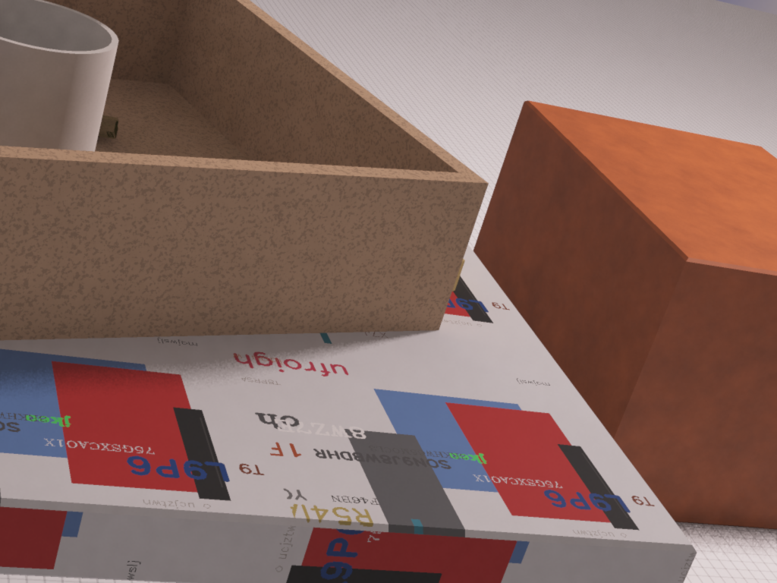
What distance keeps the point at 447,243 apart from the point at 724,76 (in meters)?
4.210

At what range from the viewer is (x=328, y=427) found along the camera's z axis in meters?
0.552

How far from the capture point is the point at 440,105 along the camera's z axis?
3393 millimetres

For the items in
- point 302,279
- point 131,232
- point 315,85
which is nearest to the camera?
point 131,232

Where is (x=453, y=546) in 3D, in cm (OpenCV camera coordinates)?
(2.3, 9.1, 51.4)

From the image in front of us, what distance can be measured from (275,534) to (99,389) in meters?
0.092

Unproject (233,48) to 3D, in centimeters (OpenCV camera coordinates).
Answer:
(-8.6, -13.5, 79.7)

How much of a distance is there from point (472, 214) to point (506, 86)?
3148mm

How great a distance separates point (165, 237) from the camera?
55.6 cm

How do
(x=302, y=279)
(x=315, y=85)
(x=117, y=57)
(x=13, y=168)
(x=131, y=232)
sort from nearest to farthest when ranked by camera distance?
(x=13, y=168) → (x=131, y=232) → (x=302, y=279) → (x=315, y=85) → (x=117, y=57)

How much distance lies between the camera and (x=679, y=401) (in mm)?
1809

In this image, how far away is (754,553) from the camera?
189.6 cm

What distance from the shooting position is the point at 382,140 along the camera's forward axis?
68.1cm

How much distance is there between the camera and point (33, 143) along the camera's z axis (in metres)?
0.613

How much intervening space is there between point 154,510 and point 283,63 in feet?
1.123

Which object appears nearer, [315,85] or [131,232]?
[131,232]

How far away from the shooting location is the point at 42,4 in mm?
656

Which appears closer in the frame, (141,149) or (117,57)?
(141,149)

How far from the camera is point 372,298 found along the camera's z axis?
630 mm

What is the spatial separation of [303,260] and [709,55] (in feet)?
14.836

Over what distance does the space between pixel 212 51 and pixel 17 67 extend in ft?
0.758

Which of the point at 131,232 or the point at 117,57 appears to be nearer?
the point at 131,232

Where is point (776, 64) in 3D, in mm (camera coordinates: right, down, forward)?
(1385, -811, 5111)
